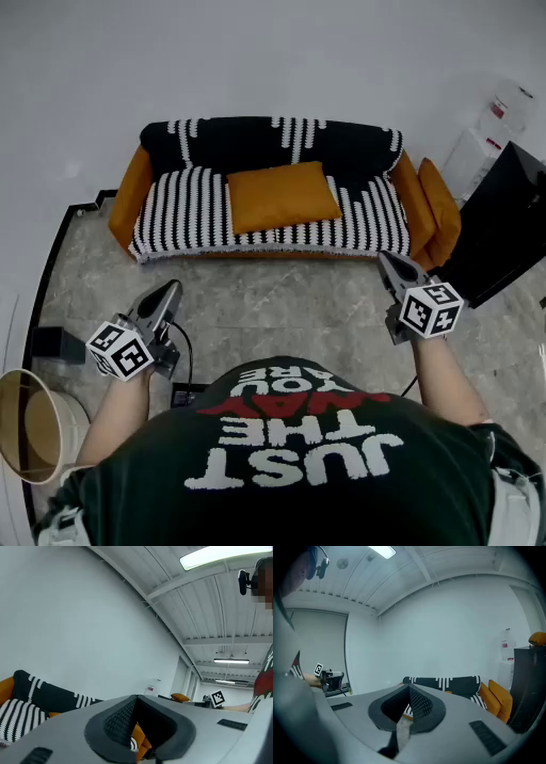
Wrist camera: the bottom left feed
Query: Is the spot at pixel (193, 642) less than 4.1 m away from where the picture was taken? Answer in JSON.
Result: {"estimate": true}
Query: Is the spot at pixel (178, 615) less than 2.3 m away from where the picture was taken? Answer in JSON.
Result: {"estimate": true}
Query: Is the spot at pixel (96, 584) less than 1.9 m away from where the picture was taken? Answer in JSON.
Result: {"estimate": true}
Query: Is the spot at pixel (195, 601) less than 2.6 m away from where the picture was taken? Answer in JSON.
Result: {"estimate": true}
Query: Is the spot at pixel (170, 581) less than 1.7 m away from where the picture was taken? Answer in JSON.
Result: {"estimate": true}
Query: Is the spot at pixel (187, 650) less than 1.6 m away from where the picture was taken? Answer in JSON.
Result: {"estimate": false}
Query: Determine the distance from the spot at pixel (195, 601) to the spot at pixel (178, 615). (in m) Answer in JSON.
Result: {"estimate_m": 0.48}
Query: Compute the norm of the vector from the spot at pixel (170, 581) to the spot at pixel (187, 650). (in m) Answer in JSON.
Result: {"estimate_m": 2.01}
